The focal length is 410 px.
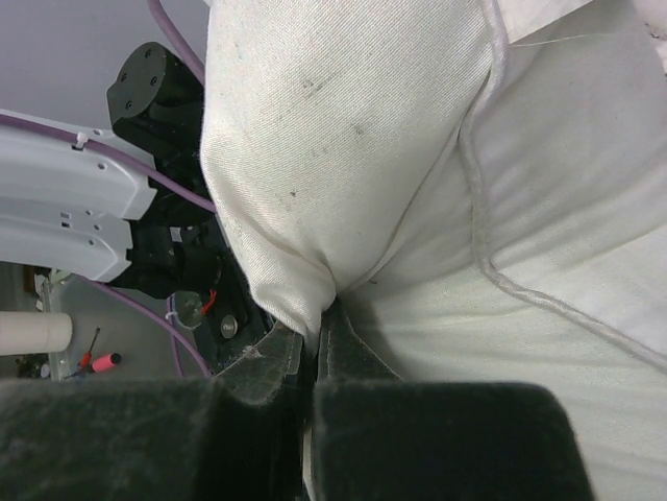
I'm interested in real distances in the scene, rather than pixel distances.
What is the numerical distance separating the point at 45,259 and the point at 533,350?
0.407m

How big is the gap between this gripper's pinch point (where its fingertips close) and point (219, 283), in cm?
41.8

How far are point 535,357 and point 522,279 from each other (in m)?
0.035

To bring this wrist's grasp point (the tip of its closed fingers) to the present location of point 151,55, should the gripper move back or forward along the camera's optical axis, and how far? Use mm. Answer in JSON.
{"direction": "forward", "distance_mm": 126}

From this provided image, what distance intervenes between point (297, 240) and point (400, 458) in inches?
3.84

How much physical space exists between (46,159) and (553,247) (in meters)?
0.330

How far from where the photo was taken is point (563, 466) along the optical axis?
2.9cm

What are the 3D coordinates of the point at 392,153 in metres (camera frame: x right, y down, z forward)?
(0.017, -0.030, 0.125)

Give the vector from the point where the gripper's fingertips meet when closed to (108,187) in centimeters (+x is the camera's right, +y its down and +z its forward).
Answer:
(-17.5, -7.2, 17.3)

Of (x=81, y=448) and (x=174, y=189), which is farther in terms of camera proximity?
(x=174, y=189)

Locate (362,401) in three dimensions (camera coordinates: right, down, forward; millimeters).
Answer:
(2, 11, 32)

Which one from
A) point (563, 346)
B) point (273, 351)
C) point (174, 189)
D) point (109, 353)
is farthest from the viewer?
point (109, 353)

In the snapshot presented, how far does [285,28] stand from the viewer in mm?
113

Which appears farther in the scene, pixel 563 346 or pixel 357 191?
pixel 563 346

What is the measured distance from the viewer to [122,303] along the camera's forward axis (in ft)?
2.298

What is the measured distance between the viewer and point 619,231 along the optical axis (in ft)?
0.592

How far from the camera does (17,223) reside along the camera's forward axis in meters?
0.340

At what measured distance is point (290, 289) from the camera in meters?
0.113

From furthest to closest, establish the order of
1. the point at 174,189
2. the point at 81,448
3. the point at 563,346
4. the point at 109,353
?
the point at 109,353 → the point at 174,189 → the point at 563,346 → the point at 81,448

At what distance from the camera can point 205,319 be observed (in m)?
0.557

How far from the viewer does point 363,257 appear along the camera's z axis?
13.8cm

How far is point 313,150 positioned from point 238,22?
0.044 m

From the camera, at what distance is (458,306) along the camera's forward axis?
0.182m

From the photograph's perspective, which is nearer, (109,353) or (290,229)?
(290,229)

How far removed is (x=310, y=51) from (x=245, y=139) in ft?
0.099

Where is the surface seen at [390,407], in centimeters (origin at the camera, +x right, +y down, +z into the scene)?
(0.4, 1.2, 3.1)

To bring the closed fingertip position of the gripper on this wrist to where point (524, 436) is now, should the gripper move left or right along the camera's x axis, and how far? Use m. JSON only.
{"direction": "right", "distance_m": 0.020}
